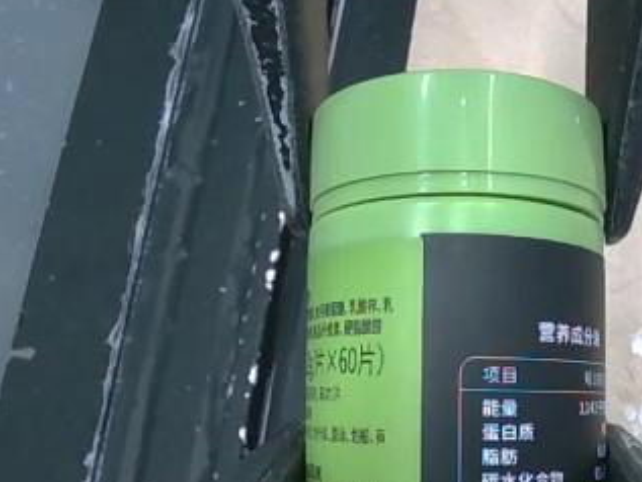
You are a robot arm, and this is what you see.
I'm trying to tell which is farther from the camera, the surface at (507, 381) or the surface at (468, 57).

surface at (468, 57)

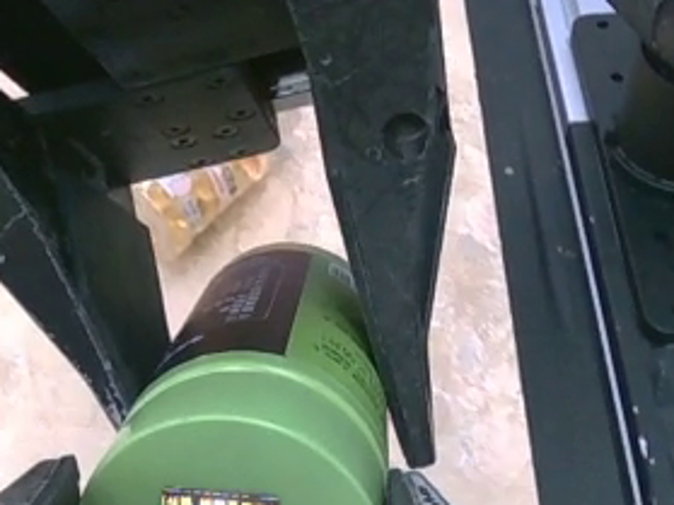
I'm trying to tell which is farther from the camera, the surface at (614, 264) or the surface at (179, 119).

surface at (614, 264)

